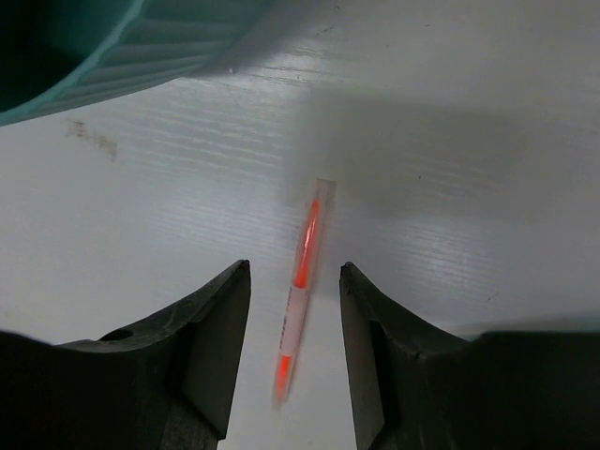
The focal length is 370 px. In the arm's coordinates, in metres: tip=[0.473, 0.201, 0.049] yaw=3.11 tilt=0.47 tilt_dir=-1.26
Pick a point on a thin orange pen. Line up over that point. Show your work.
Thin orange pen: at (307, 250)
Going straight down, the gripper lands at: (307, 235)
Offset right in the image ≈ 0.000 m
Offset up in the image ≈ -0.008 m
Image right, in the arm's axes = (cos(yaw), sin(yaw)) = (cos(3.11), sin(3.11)) = (-1.000, 0.032)
Image up, in the arm's axes = (-sin(yaw), cos(yaw)) = (-0.032, -1.000)
Move = offset right · image right + offset up · image up = 0.000 · (-1.000, 0.032) + (-0.008) · (-0.032, -1.000) = (0.000, 0.008) m
Target = tip + move = (0.473, 0.201) + (0.000, 0.008) = (0.473, 0.209) m
Distance to move = √(0.000² + 0.008²) = 0.008 m
Lined up to begin with (within 0.02 m)? 0.008 < 0.02, so yes
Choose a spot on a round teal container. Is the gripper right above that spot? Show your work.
Round teal container: at (73, 53)
Going straight down, the gripper lands at: (307, 235)
Offset right in the image ≈ -0.097 m
Offset up in the image ≈ 0.080 m
Image right, in the arm's axes = (cos(yaw), sin(yaw)) = (cos(3.11), sin(3.11)) = (-1.000, 0.032)
Image up, in the arm's axes = (-sin(yaw), cos(yaw)) = (-0.032, -1.000)
Move = offset right · image right + offset up · image up = -0.097 · (-1.000, 0.032) + 0.080 · (-0.032, -1.000) = (0.094, -0.083) m
Target = tip + move = (0.473, 0.201) + (0.094, -0.083) = (0.567, 0.118) m
Distance to move = √(0.094² + (-0.083)²) = 0.125 m
Lined up (within 0.02 m)? 0.125 ≥ 0.02, so no
